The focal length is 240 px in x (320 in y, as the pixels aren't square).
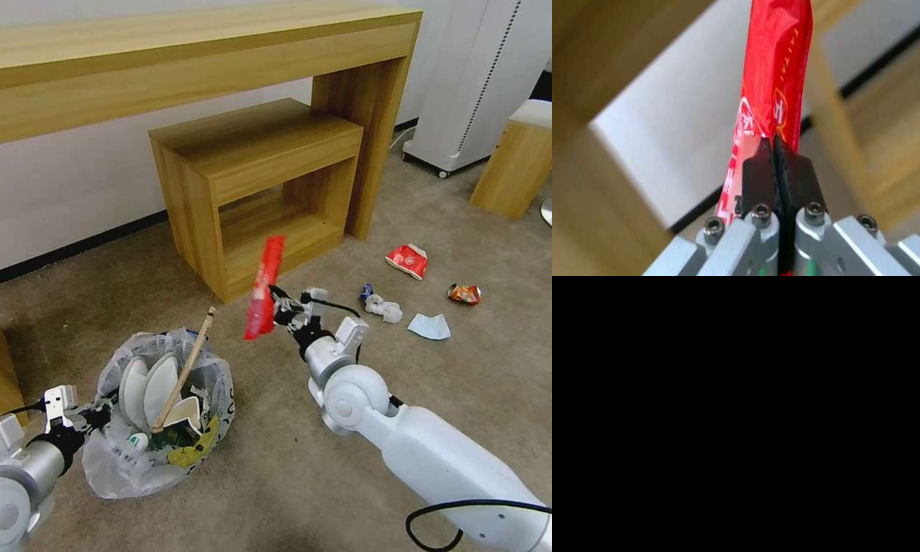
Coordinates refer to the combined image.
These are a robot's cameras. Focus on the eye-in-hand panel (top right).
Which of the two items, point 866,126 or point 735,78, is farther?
point 735,78

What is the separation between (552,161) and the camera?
0.625 meters

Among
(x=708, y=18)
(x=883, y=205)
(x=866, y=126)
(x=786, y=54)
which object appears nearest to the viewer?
(x=786, y=54)

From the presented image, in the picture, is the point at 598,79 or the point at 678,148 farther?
the point at 678,148

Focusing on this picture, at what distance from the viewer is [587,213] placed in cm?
64.0

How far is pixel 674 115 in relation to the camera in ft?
3.575

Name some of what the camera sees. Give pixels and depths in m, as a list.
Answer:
- wrapper (775, 70): 0.148 m

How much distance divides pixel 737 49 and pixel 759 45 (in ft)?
2.923

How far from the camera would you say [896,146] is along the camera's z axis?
0.556 meters

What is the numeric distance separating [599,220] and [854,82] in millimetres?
1054

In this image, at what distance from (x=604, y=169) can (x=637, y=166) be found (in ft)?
1.322

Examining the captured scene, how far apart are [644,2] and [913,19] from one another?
1.061m

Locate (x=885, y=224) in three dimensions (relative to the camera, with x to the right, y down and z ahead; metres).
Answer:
(0.354, 0.153, 0.529)

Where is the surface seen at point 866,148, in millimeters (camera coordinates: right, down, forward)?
(359, 21, 627)

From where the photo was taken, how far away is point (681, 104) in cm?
107.6

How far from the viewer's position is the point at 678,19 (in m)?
0.709

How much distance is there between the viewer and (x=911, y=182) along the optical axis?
498mm

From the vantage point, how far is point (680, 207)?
1.223 meters
